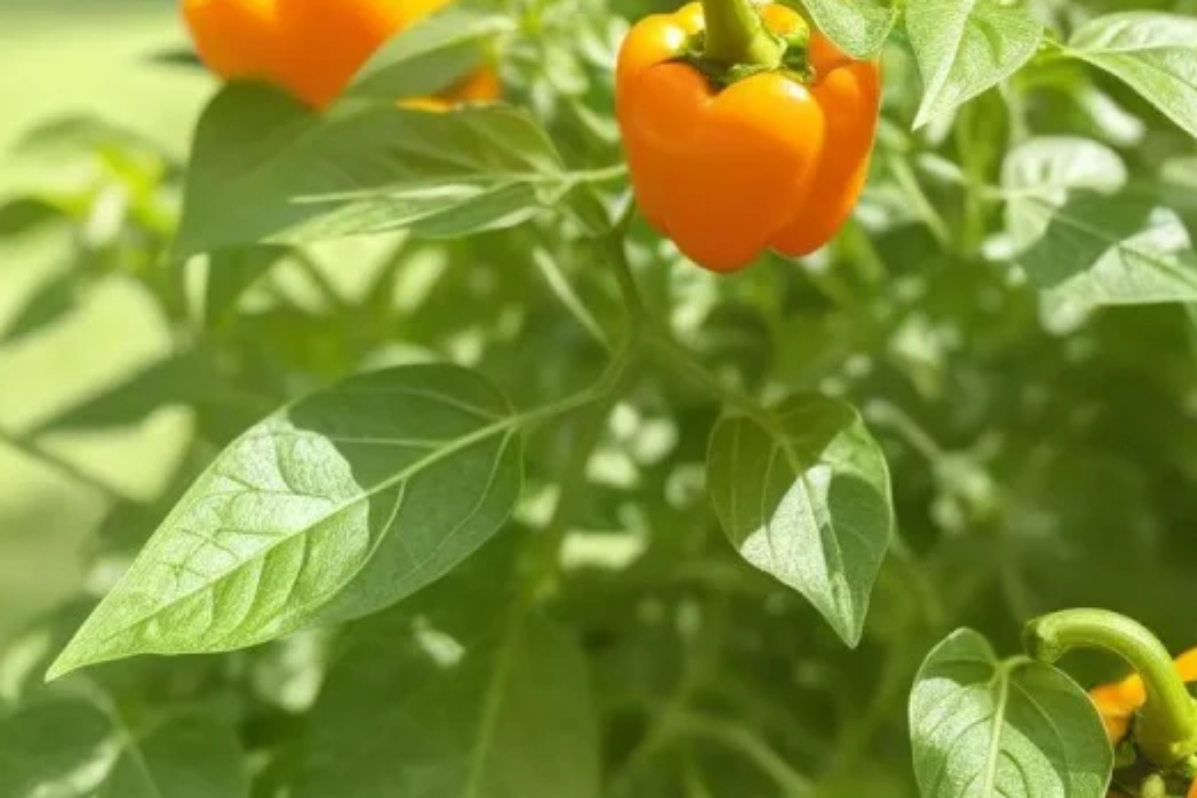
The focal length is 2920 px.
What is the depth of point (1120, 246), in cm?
74.1
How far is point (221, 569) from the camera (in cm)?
65.4
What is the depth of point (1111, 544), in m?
0.97
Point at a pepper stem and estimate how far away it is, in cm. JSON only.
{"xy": [1147, 661], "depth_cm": 66.8}
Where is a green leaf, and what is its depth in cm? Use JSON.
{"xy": [319, 514], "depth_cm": 67.1}
